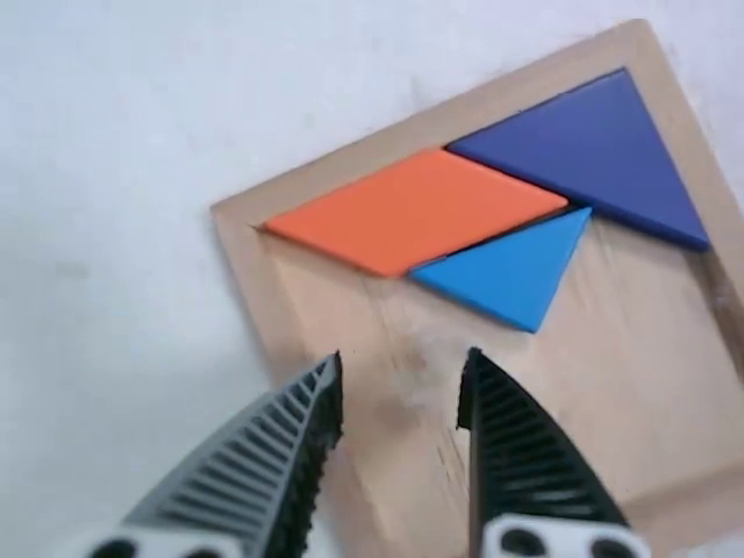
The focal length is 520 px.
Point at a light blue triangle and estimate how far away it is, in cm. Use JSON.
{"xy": [512, 273], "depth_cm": 12.6}
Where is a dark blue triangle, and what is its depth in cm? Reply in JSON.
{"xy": [587, 144], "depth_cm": 12.7}
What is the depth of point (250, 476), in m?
0.088
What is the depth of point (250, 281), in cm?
13.5
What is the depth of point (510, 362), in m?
0.134
